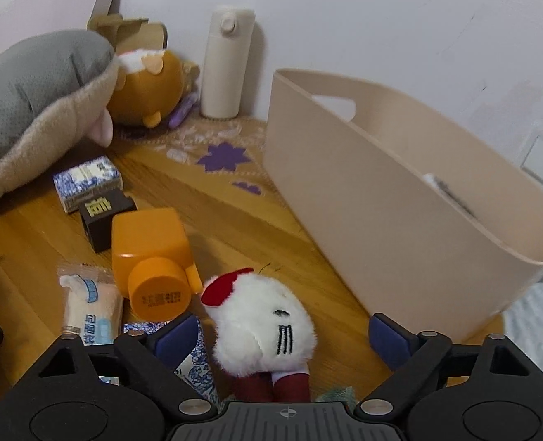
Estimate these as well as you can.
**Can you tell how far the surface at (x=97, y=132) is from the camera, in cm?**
31.2 centimeters

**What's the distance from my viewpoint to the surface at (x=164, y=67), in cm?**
35.8 centimeters

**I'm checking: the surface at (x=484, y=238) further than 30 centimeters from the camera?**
no

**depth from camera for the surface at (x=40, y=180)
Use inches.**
11.0 inches

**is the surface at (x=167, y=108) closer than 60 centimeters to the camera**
yes

